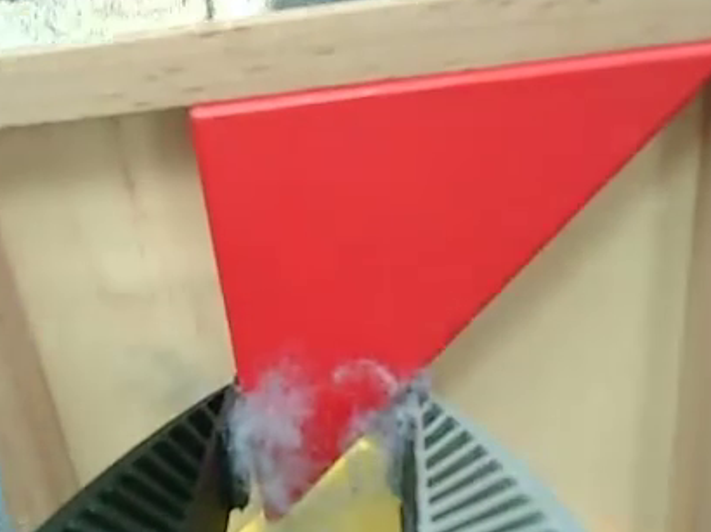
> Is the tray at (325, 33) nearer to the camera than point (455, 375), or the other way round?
The tray at (325, 33) is closest.
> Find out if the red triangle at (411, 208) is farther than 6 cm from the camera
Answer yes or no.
Yes
